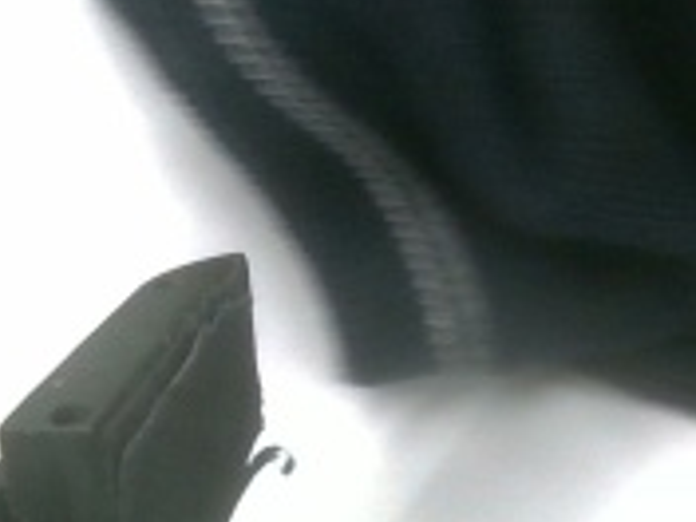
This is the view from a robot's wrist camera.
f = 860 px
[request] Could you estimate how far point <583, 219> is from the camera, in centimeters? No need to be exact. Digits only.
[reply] 11
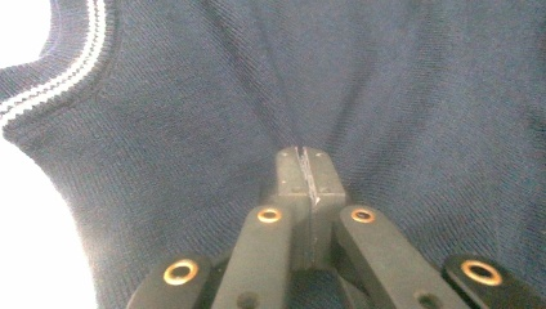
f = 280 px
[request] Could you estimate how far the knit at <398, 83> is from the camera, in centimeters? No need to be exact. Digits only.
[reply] 16
